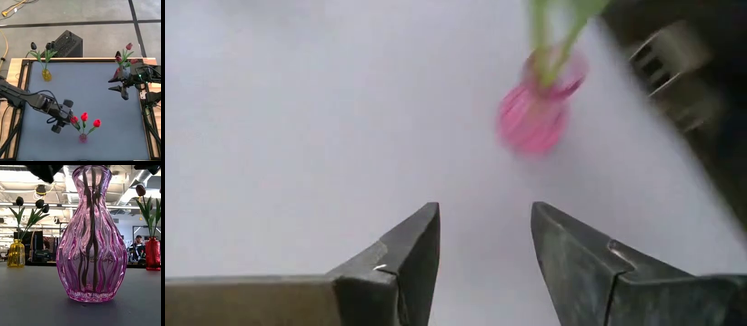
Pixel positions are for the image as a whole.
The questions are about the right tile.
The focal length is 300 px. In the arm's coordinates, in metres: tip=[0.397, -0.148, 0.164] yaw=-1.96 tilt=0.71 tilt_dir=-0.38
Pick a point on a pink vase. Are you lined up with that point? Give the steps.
Pink vase: pixel (533, 112)
Where the gripper would land if lowered vertically: (473, 250)
Gap right in the image ≈ 0.041 m
Gap up in the image ≈ 0.086 m
Image right, in the arm's axes = (cos(yaw), sin(yaw)) = (cos(-1.96), sin(-1.96)) = (-0.379, -0.925)
Image up, in the arm's axes = (-sin(yaw), cos(yaw)) = (0.925, -0.379)
Move = gap right * image right + gap up * image up = 0.041 * (-0.379, -0.925) + 0.086 * (0.925, -0.379) = (0.064, -0.071) m
Target = tip + move = (0.397, -0.148) + (0.064, -0.071) = (0.461, -0.219) m
Length of the move = sqrt(0.064^2 + (-0.071)^2) = 0.096 m
Lined up (within 0.02 m)? 0.096 >= 0.02, so no
